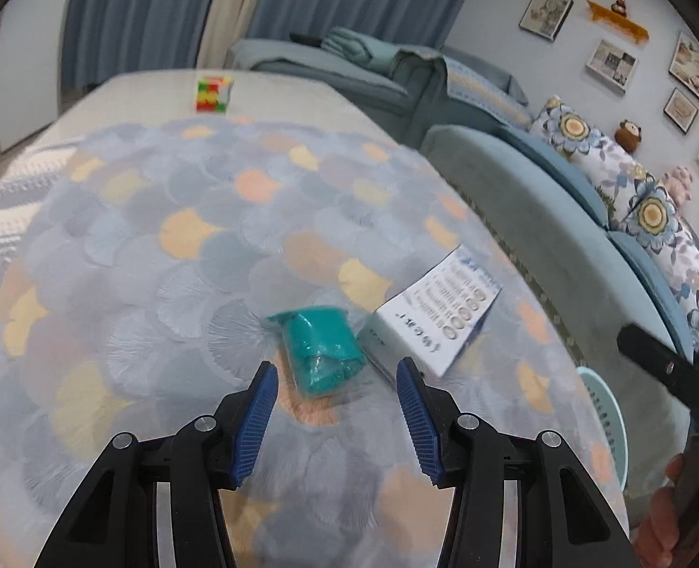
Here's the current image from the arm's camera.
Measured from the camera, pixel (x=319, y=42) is 1.271m away.
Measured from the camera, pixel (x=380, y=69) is 1.113m away.
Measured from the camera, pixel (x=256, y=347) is 0.164m away.
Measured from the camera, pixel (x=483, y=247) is 0.350m away.
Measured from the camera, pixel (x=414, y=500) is 0.131m away.
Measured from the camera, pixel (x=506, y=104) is 1.044m away.
